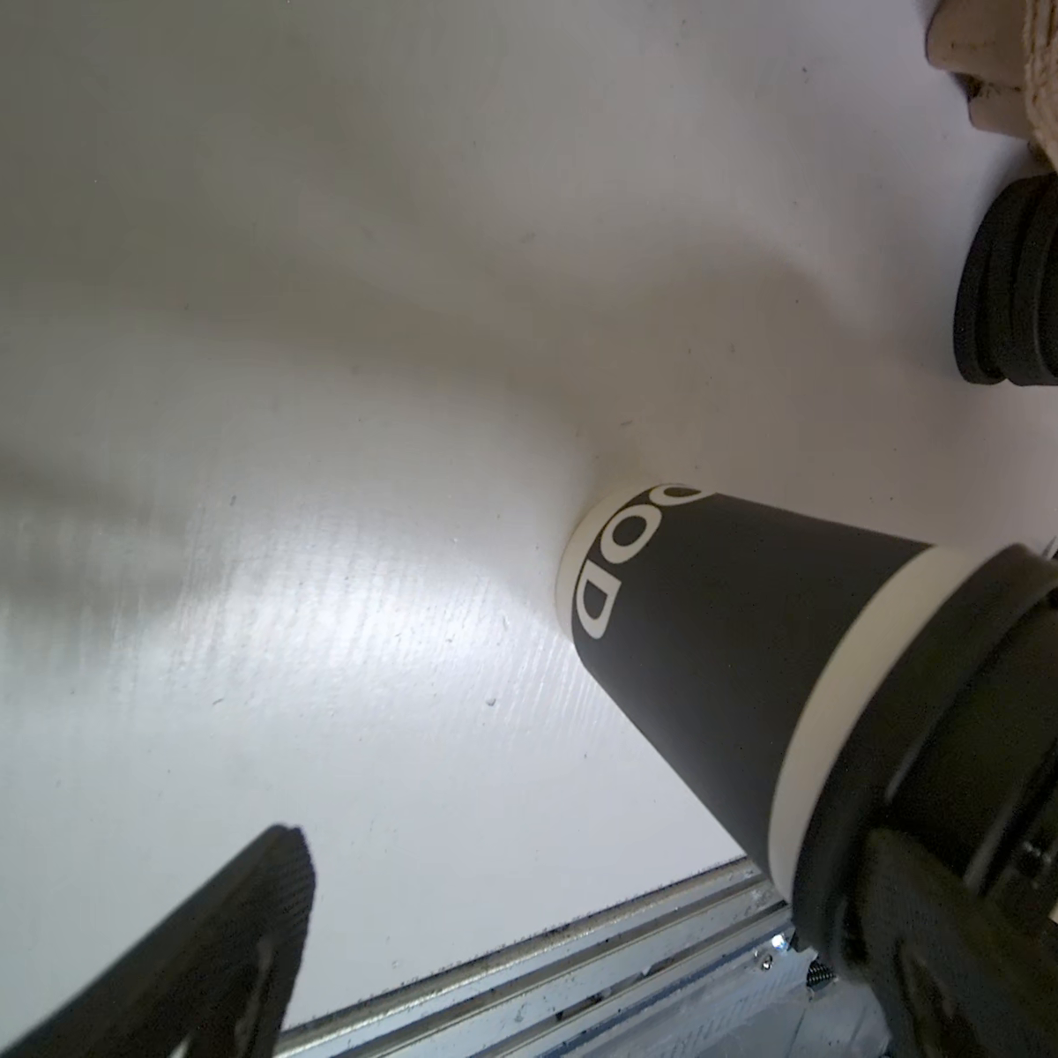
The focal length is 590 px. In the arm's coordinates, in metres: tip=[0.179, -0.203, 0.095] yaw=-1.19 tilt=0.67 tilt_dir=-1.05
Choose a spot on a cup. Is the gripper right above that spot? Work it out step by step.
Cup: at (713, 659)
Where the gripper would land: (392, 635)
Offset right in the image ≈ 0.048 m
Offset up in the image ≈ 0.008 m (as if seen from straight overhead; perspective puts the point's pixel below the landing spot)
Image right, in the arm's axes = (cos(yaw), sin(yaw)) = (cos(-1.19), sin(-1.19)) = (0.372, -0.928)
Image up, in the arm's axes = (-sin(yaw), cos(yaw)) = (0.928, 0.372)
Move = offset right × image right + offset up × image up = 0.048 × (0.372, -0.928) + 0.008 × (0.928, 0.372) = (0.025, -0.042) m
Target = tip + move = (0.179, -0.203) + (0.025, -0.042) = (0.204, -0.245) m
Distance to move = √(0.025² + (-0.042)²) = 0.049 m
Lined up (within 0.02 m)? 0.049 ≥ 0.02, so no
